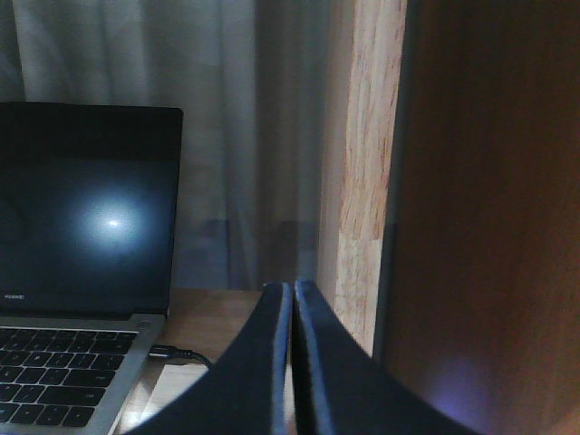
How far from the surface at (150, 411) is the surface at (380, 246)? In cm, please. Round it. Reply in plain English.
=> Measured point to point, the surface at (380, 246) and the surface at (150, 411) are 24 centimetres apart.
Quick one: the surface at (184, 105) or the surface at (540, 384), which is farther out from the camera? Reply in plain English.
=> Between the surface at (184, 105) and the surface at (540, 384), the one that lies farther from the camera is the surface at (184, 105).
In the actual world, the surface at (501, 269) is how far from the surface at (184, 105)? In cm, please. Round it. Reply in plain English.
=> The straight-line distance between the surface at (501, 269) and the surface at (184, 105) is 43 centimetres.
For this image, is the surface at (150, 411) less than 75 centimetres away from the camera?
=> yes
